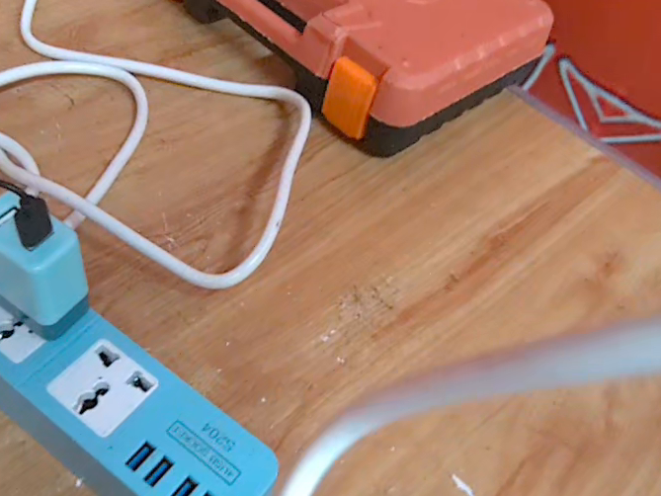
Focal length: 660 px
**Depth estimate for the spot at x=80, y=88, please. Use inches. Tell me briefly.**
The depth of the spot at x=80, y=88 is 17.3 in.

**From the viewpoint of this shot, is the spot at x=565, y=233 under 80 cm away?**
yep

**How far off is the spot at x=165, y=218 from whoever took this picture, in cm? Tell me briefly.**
Seen from the camera, the spot at x=165, y=218 lies at a depth of 37.6 cm.

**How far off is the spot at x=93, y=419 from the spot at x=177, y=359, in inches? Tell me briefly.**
Measured point to point, the spot at x=177, y=359 and the spot at x=93, y=419 are 2.7 in apart.

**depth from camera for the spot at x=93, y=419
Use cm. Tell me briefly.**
The estimated depth of the spot at x=93, y=419 from the camera is 25.1 cm.

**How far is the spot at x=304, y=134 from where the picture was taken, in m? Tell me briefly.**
Relative to the camera, the spot at x=304, y=134 sits at a depth of 0.414 m.

